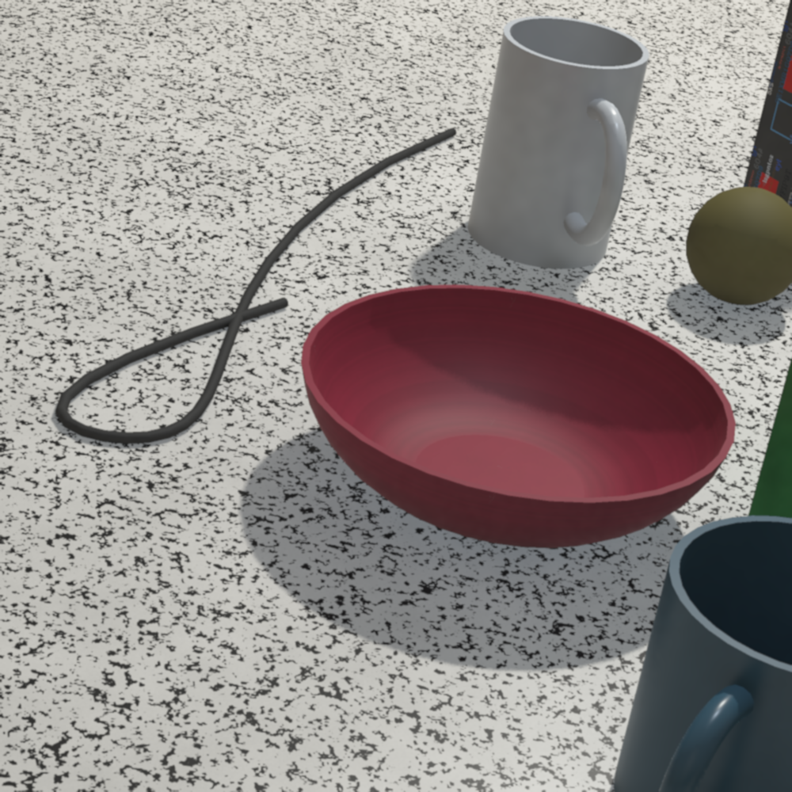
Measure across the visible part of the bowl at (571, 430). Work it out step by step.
Physical size ≈ 15.9 cm
Endpoints: (302, 371), (721, 464)
Apparent size = sqrt((721 - 302)^2 + (464 - 371)^2) = 429 px
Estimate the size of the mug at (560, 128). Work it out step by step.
Physical size ≈ 12.5 cm
Endpoints: (535, 266), (580, 20)
Apparent size = sqrt((580 - 535)^2 + (266 - 20)^2) = 250 px
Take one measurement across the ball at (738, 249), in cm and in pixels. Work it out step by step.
Physical size ≈ 5.5 cm
Endpoints: (738, 187), (738, 304)
Apparent size = 304 - 187 = 117 px
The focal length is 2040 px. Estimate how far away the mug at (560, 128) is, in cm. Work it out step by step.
Depth = focal length * physical size / apparent size = 2040 * 12.5 / 250 = 102.0 cm
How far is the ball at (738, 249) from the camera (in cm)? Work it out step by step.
Depth = focal length * physical size / apparent size = 2040 * 5.5 / 117 = 95.9 cm
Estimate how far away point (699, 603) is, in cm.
65.1
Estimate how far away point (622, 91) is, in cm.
95.6
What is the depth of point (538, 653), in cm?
70.6
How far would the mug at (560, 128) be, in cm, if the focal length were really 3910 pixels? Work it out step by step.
Depth = focal length * physical size / apparent size = 3910 * 12.5 / 250 = 195.5 cm
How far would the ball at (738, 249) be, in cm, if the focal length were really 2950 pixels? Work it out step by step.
Depth = focal length * physical size / apparent size = 2950 * 5.5 / 117 = 138.7 cm
